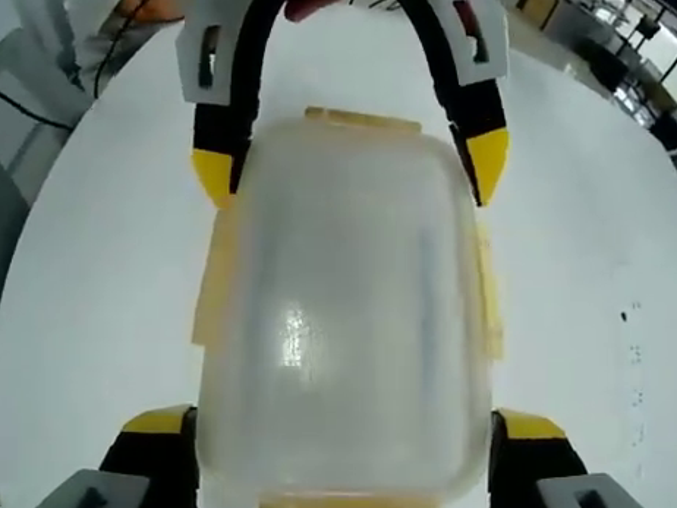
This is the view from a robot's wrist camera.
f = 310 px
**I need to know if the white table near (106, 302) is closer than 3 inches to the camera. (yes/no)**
No

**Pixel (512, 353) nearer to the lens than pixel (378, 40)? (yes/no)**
Yes

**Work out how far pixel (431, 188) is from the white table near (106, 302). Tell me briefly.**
Around 8.4 inches.

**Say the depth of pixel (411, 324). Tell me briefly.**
Somewhere near 5.0 inches.

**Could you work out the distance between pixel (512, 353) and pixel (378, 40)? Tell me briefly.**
Just about 15.3 inches.

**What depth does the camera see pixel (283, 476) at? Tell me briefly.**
Approximately 3.7 inches.

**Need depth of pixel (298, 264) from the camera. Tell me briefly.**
About 5.3 inches from the camera.

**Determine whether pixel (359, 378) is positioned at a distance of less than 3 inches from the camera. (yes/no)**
No

